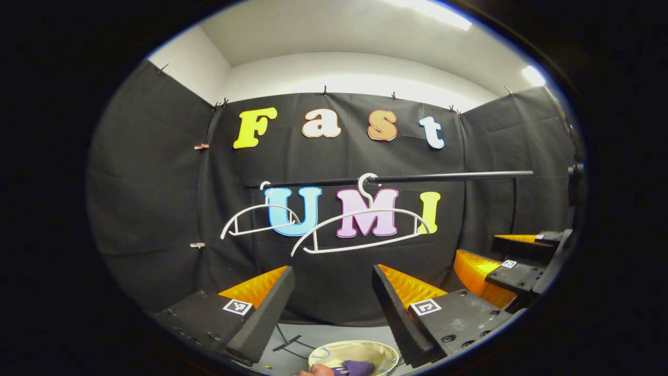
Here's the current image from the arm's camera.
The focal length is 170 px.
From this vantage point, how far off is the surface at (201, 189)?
I'd say 883 mm.
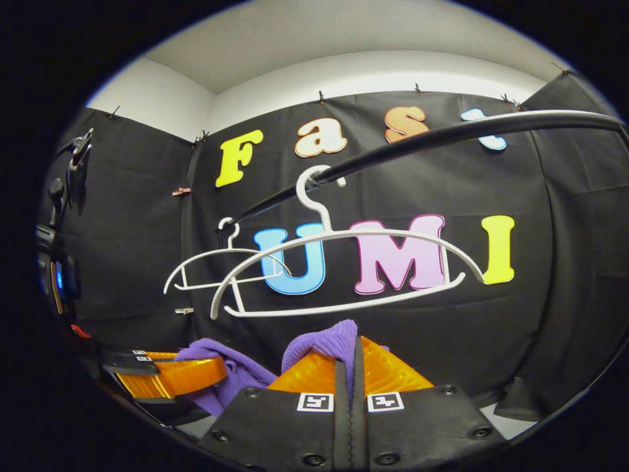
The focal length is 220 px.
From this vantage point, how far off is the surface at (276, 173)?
I'd say 875 mm.
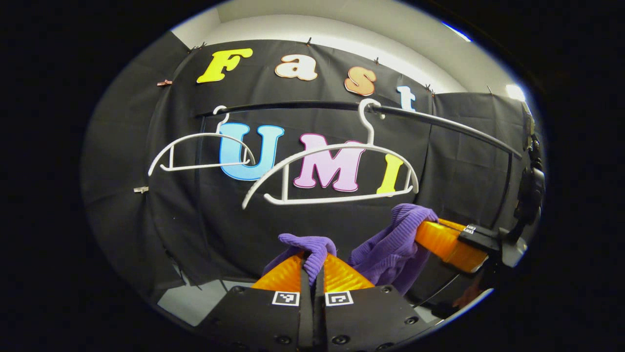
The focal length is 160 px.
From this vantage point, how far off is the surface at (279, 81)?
I'd say 664 mm.
